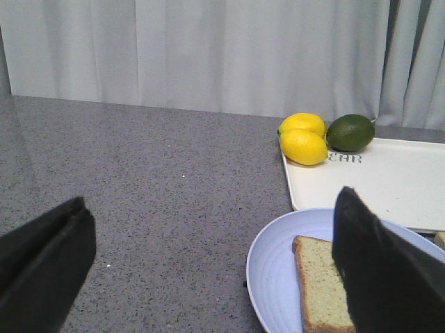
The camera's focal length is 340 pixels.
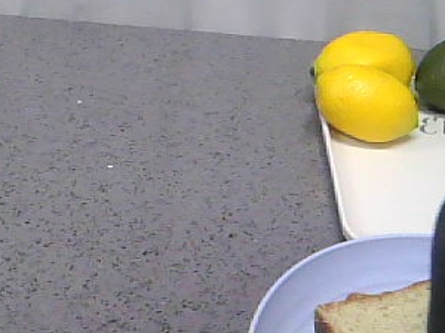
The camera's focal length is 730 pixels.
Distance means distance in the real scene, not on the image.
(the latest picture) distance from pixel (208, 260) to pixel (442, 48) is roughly 294 millimeters
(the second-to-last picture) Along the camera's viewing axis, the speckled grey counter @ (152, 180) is 504 millimeters out.
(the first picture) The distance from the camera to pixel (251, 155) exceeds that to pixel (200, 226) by 168 millimeters.
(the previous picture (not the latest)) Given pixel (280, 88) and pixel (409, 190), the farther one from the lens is pixel (280, 88).
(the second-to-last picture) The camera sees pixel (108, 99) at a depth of 758 millimeters.
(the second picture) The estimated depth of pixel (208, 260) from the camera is 440 millimeters.
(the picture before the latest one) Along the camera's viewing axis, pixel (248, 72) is 717 millimeters out.
